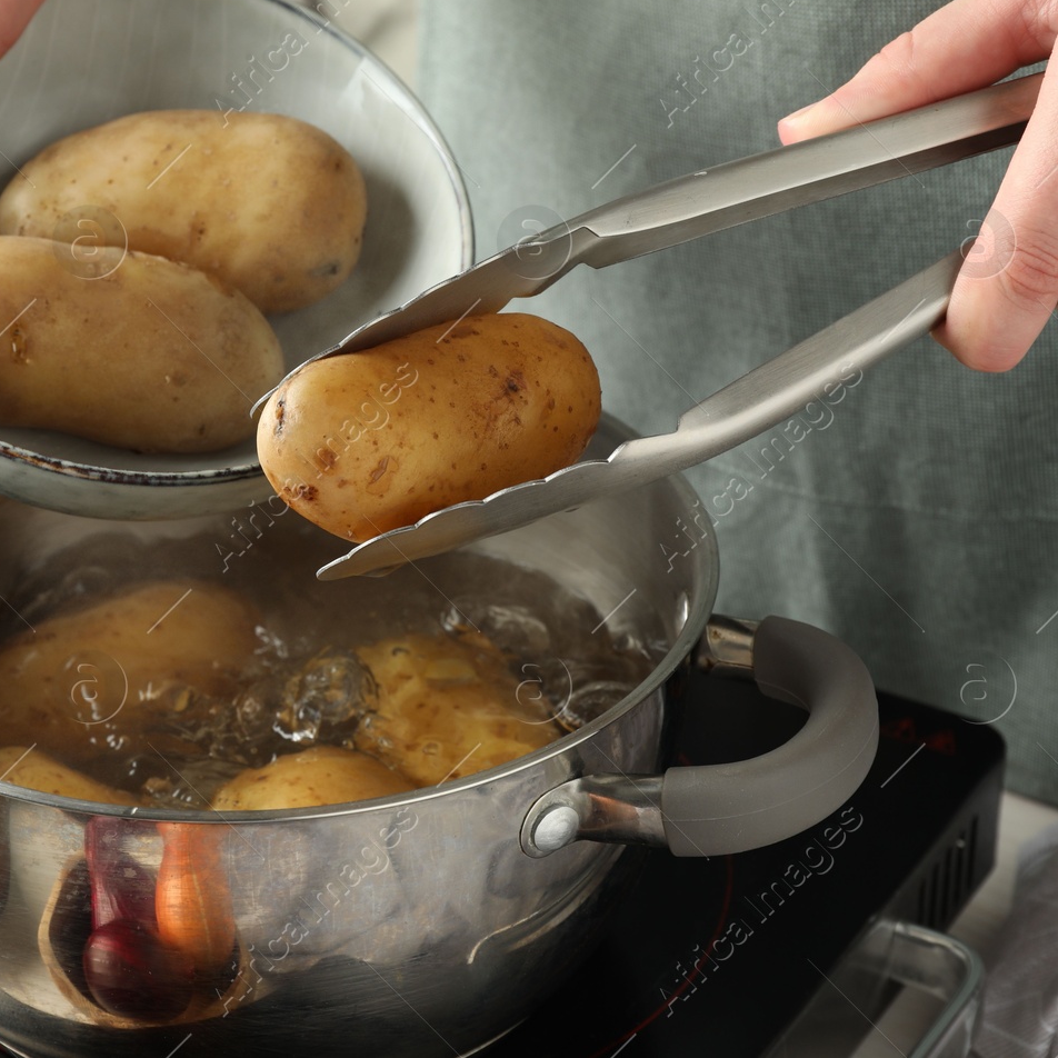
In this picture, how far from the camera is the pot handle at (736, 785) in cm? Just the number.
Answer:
50.9
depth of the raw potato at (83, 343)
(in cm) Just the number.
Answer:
59.0
